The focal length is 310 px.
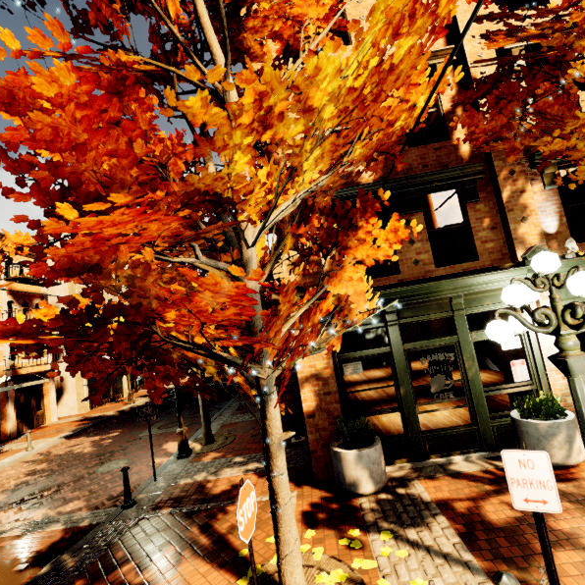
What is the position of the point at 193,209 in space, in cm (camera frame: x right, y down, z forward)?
(-68, -57, 215)

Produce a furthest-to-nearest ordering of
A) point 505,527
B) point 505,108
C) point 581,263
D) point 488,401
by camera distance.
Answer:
point 488,401 > point 581,263 > point 505,108 > point 505,527

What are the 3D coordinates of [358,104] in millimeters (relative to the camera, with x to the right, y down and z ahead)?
(485, -1384, 2329)

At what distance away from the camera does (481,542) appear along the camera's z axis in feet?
14.6

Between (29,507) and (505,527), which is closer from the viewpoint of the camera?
(505,527)

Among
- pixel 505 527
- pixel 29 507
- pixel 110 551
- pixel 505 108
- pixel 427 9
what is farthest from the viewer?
pixel 29 507

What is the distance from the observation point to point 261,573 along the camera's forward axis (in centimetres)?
443

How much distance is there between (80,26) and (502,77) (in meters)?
7.22

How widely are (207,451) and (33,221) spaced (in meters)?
10.0

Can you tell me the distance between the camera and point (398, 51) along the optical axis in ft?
6.84

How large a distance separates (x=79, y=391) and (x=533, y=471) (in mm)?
26384

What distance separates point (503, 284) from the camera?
7065mm

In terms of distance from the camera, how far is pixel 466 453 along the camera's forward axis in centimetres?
686

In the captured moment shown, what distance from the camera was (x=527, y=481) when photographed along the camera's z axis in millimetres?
2673

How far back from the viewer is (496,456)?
669cm

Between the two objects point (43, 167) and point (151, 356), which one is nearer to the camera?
point (43, 167)

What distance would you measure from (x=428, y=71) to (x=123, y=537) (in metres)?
8.63

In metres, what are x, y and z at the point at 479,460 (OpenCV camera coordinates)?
(3.91, 3.53, 6.64)

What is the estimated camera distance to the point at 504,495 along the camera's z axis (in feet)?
17.8

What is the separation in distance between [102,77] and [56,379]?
2591cm

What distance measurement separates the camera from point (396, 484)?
20.4 ft

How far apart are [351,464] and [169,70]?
6772 mm

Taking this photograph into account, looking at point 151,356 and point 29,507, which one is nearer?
point 151,356
